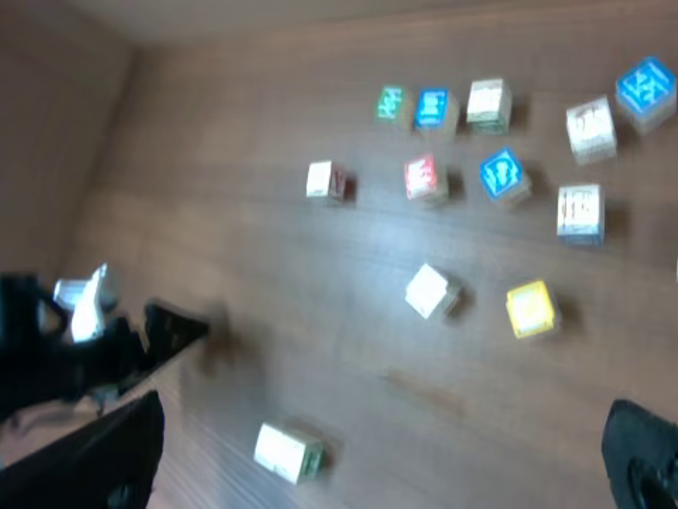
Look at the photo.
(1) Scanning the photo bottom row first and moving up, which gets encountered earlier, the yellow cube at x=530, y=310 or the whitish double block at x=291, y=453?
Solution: the whitish double block
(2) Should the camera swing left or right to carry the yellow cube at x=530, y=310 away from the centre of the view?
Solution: left
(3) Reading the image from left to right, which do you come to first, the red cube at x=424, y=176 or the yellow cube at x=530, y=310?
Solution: the red cube
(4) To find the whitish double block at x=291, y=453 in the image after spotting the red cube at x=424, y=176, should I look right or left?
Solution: left
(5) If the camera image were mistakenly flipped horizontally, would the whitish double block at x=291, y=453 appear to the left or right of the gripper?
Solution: right
